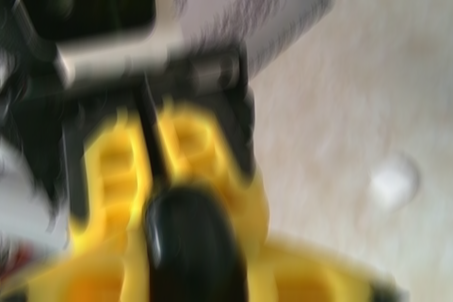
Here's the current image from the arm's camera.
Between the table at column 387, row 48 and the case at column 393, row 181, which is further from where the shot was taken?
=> table
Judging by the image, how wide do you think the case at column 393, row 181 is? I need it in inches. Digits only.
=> 2.0
